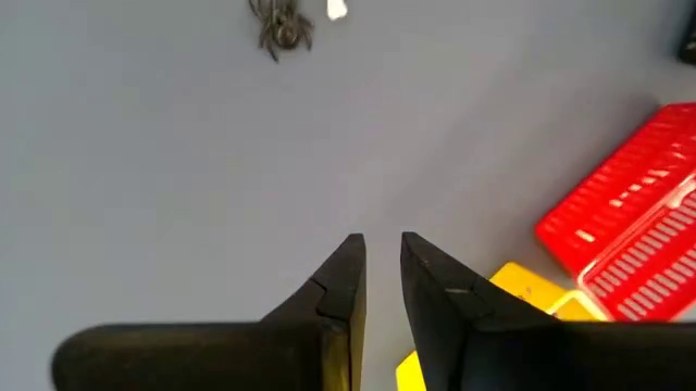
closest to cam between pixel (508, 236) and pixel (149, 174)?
pixel (149, 174)
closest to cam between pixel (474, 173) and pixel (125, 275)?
pixel (125, 275)
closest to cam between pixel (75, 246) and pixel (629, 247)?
pixel (75, 246)
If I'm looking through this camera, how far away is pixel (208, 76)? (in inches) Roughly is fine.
7
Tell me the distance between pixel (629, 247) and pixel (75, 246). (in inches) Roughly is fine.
15
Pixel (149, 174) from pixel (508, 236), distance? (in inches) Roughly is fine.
9
